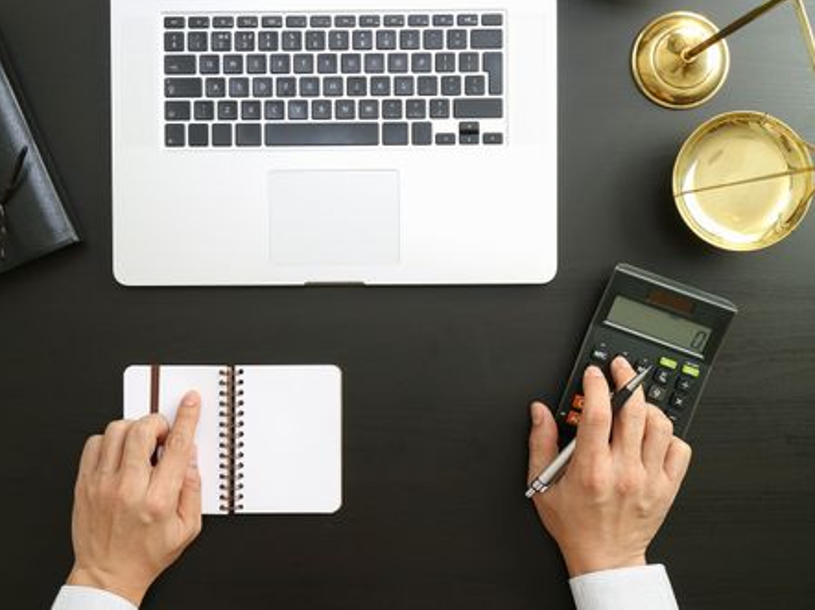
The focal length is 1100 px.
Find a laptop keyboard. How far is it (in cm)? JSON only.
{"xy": [334, 80], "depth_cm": 87.7}
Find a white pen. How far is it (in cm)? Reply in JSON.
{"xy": [572, 445], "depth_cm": 87.8}
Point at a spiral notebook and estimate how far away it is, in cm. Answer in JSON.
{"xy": [255, 432], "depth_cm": 89.7}
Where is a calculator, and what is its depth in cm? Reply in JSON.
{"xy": [651, 341], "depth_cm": 88.2}
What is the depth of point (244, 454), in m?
0.895
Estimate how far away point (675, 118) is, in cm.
89.9
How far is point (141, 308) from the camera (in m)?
0.903
